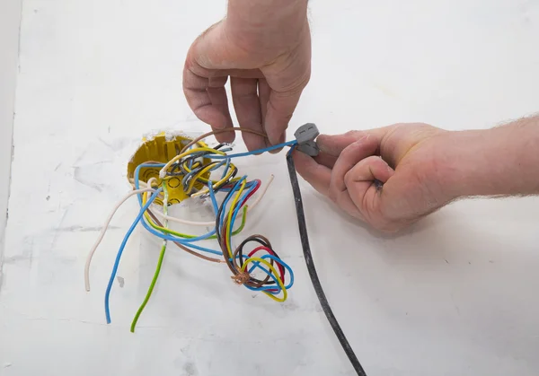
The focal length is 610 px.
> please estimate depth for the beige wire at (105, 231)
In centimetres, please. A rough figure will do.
50
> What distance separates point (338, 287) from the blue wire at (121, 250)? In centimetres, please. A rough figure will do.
18
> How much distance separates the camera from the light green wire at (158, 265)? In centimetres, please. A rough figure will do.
50
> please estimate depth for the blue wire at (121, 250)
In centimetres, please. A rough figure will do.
49
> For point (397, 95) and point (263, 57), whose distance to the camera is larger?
point (397, 95)
